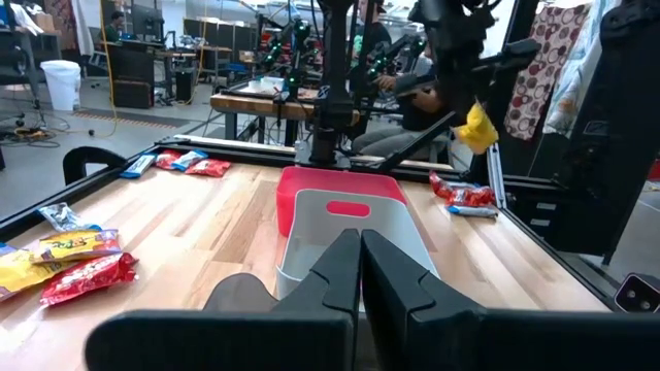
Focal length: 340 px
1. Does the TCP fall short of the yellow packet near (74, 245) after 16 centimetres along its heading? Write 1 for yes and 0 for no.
1
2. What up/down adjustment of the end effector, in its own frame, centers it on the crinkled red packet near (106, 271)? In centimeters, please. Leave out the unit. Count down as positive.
13.9
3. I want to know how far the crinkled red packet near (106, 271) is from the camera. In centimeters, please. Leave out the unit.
33.5
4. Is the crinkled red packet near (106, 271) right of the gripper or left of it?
left
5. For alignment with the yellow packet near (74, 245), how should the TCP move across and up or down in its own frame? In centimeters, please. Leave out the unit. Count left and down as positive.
[29.8, 13.1]
